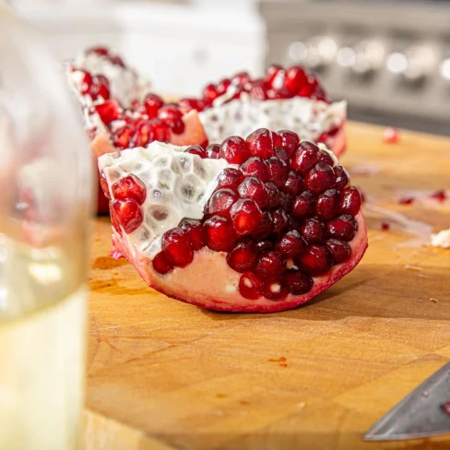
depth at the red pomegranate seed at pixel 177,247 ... 0.40 m.
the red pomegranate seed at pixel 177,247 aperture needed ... 0.01 m.
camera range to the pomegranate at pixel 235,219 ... 0.39 m.
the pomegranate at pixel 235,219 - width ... 0.08 m.
